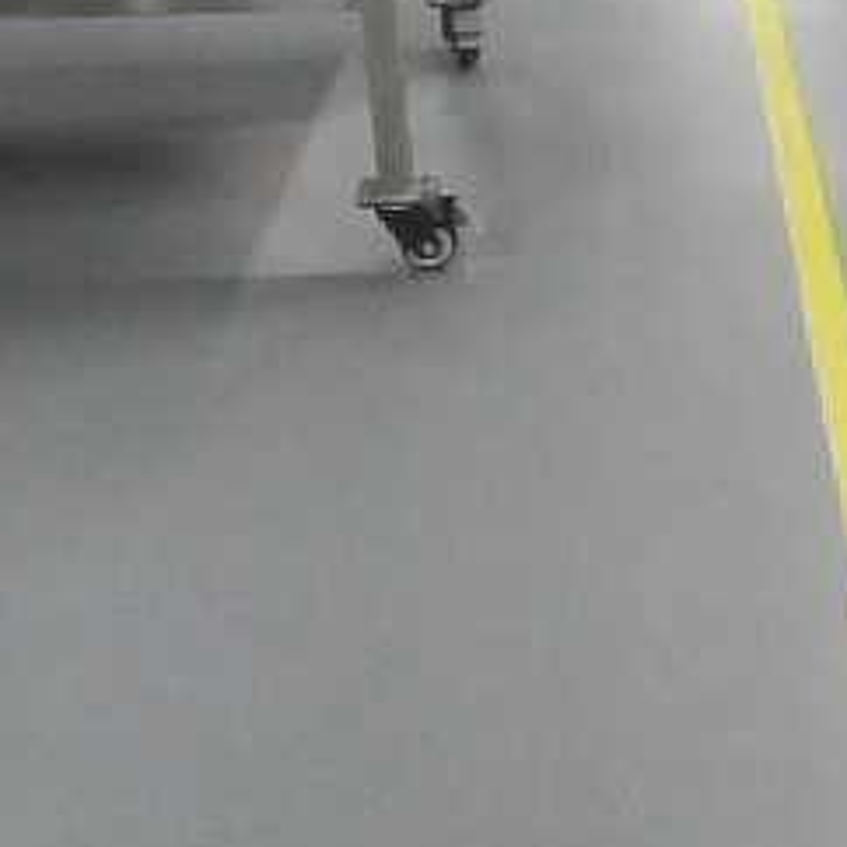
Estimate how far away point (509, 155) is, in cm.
237.1
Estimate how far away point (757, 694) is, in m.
1.397
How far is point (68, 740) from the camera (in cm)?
140.8
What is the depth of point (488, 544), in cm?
161.2
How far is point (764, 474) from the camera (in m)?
1.703
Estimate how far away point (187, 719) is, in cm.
140.6
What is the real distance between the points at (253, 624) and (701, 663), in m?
0.399
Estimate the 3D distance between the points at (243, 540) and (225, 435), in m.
0.190
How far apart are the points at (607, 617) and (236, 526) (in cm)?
40.7
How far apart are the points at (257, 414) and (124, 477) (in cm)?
15.7
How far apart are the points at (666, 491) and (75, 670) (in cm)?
56.4
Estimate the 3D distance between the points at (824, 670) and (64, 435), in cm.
88.9
